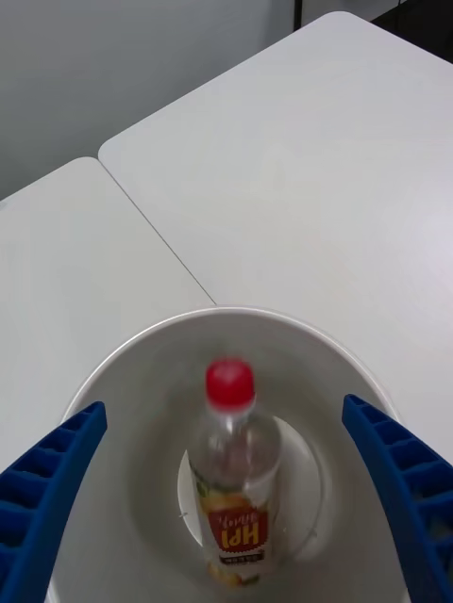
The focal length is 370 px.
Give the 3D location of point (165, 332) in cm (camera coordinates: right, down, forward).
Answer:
(-3.8, 1.9, 24.9)

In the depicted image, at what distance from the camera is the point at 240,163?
1.987ft

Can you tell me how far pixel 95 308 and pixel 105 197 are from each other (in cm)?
20.6

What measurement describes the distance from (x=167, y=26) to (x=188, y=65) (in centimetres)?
17.9

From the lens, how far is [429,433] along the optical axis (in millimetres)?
396

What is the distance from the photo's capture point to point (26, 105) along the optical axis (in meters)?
1.295

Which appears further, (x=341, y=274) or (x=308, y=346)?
(x=341, y=274)

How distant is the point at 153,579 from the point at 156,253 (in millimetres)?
396

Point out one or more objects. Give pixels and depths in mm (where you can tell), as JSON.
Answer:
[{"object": "bottle", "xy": [234, 471]}, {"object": "bin", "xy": [113, 377], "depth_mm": 248}]

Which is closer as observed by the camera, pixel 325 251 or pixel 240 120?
pixel 325 251

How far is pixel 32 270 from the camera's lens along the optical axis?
0.565m

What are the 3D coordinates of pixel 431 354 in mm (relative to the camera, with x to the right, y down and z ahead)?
(244, 59, 429)

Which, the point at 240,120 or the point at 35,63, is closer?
the point at 240,120

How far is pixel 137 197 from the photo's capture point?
0.603 metres

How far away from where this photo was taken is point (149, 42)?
138.2cm

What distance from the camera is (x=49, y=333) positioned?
51.3 centimetres

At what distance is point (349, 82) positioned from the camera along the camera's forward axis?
2.155ft

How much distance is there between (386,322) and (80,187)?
0.526 meters
